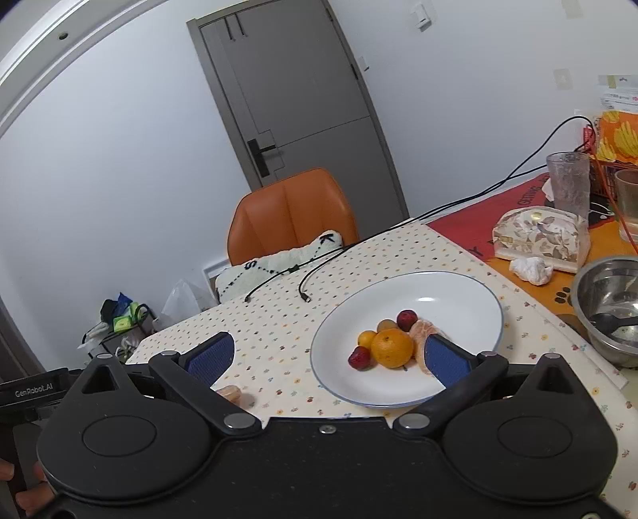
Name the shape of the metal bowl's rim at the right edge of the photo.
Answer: Round
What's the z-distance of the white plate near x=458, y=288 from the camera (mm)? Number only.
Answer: 327
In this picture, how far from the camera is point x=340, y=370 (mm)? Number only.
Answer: 305
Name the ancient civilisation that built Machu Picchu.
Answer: The Inca
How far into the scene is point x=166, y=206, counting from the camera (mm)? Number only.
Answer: 1626
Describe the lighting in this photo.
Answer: The room is evenly and brightly lit, with only soft shadows.
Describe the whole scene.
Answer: A black gripper with blue pads reaches over a table with a patterned cloth, where a white plate holds several pieces of fruit. A metal bowl, glasses, a floral pouch and a black cable are also on the table. Behind it are an orange-brown chair, white walls and a closed grey door.
